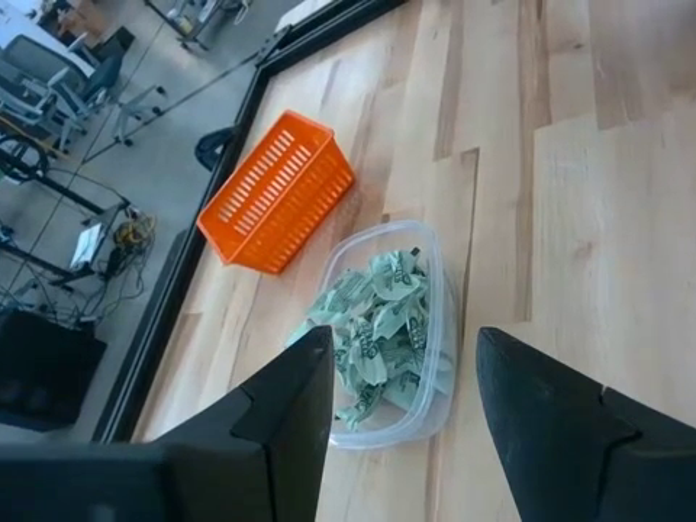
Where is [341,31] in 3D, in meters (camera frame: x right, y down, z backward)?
(-0.008, -0.306, -0.627)

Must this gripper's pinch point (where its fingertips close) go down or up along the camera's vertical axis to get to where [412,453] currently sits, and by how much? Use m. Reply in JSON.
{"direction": "down", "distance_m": 0.096}

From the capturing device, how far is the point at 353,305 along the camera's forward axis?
1.006 feet

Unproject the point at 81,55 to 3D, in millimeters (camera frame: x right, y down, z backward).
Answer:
(-2345, -1812, -4217)

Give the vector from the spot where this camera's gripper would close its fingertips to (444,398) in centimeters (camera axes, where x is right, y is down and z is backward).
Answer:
(4.3, 6.0, -16.6)

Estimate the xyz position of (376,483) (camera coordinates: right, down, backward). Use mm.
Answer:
(18, 137, -286)

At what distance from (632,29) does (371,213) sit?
0.782 feet

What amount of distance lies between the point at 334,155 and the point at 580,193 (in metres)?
0.211

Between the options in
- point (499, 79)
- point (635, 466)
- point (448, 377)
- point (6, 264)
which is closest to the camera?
point (635, 466)

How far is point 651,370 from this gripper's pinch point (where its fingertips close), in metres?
0.180

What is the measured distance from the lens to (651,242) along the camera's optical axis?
252mm

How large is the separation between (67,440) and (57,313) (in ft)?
3.246

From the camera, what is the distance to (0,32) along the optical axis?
12.616 feet

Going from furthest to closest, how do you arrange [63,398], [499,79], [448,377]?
1. [63,398]
2. [499,79]
3. [448,377]

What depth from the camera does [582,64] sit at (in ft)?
1.131

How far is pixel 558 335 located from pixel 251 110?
0.553 metres

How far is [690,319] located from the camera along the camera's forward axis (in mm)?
223

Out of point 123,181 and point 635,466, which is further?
point 123,181

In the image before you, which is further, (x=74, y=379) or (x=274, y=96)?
(x=74, y=379)

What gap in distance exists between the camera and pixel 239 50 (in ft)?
12.517

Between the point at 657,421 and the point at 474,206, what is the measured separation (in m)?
0.293

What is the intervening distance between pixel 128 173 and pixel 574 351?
436.3 centimetres

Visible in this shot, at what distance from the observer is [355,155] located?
471 mm

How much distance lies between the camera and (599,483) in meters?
0.059

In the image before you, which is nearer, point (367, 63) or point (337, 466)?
point (337, 466)

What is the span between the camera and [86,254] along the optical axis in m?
3.460

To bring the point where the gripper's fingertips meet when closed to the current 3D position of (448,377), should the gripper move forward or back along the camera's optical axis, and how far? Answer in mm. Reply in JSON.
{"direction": "forward", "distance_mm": 170}
